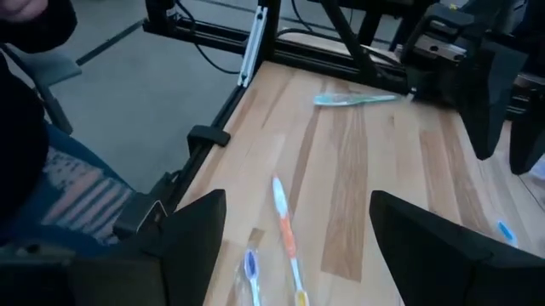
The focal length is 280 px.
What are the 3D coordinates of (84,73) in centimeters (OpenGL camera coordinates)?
(-128.6, 55.3, -187.4)

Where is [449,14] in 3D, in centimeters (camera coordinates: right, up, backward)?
(13.7, 10.9, -21.2)

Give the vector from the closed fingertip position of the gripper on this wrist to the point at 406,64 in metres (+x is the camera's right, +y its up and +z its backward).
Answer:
(0.115, 0.103, -0.149)

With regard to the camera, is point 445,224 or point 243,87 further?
point 243,87

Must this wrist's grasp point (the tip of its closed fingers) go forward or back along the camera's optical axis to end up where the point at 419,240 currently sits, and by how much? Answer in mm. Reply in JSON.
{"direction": "back", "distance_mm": 33}

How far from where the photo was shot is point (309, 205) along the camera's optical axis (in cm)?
36.3

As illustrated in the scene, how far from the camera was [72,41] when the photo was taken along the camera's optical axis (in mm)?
2125

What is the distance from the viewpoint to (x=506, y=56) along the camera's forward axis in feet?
0.633

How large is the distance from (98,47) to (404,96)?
2.348m

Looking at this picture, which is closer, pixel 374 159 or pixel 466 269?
pixel 466 269

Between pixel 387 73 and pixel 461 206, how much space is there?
0.307 metres

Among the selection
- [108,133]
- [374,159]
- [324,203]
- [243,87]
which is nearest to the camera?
[324,203]

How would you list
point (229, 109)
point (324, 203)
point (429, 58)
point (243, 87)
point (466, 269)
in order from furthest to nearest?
point (243, 87), point (229, 109), point (324, 203), point (429, 58), point (466, 269)

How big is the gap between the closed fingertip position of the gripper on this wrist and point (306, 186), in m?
0.277

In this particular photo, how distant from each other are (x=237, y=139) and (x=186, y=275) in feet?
1.186

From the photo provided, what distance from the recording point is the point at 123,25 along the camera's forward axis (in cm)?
237.6

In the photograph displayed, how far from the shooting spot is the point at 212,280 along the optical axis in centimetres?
28.7

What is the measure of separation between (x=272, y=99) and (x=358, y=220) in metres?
0.263

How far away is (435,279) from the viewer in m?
0.070

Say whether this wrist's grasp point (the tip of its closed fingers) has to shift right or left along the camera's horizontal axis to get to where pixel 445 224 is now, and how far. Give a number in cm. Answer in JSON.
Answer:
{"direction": "right", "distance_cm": 3.7}

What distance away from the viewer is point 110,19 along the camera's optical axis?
2.429 m

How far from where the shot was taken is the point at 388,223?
92 millimetres

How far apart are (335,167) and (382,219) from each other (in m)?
0.323

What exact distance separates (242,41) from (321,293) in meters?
0.513

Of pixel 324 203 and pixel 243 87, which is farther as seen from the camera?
pixel 243 87

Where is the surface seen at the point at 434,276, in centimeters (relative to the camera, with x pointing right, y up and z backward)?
(4.1, -3.1, -7.0)

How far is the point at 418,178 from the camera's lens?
414mm
